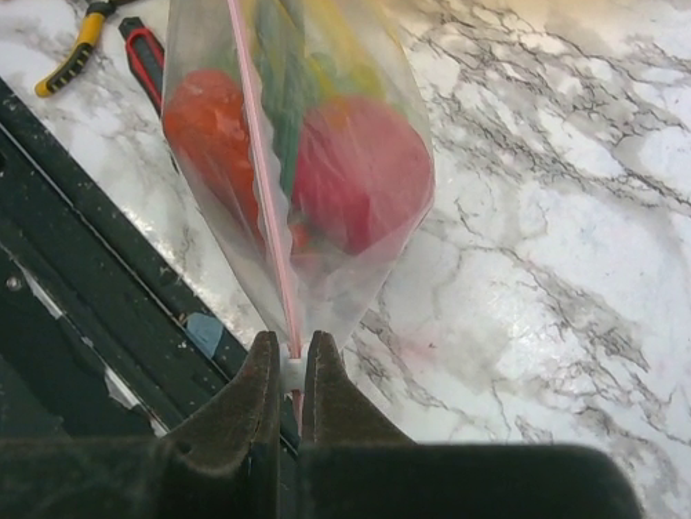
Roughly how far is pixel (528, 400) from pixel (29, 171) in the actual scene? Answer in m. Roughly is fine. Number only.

0.45

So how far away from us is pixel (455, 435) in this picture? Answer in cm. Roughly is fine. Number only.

40

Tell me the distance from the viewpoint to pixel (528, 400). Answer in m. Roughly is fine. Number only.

0.40

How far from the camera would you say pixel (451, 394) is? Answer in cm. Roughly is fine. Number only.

41

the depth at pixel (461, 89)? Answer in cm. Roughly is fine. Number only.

43

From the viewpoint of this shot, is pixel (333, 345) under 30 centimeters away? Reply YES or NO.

YES

